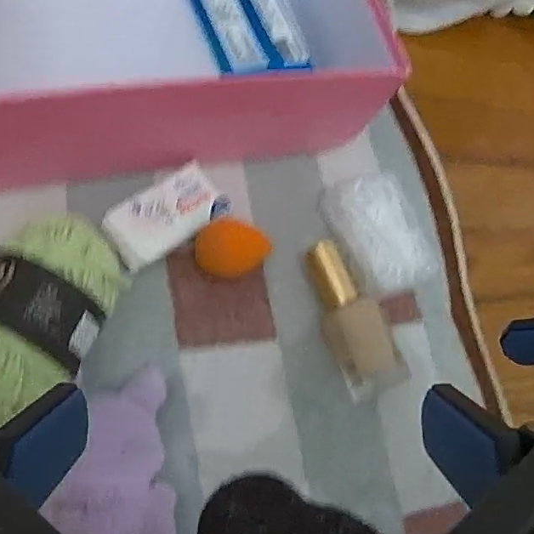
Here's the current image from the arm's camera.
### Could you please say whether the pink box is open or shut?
The pink box is open.

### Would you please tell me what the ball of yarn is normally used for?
Knitting or crocheting

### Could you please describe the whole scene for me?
Several small items, including green yarn, an orange teardrop-shaped object, a small bottle and a soft purple item, are spread on a checked cloth. A pink box with blue and white items inside stands at the top, and a wooden surface shows on the right. Dark blue gripper tips are visible at the edges.

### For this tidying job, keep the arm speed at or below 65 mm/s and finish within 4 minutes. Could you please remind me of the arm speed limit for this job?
The arm speed limit is 65 mm/s.

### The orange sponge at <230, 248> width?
4.6 cm

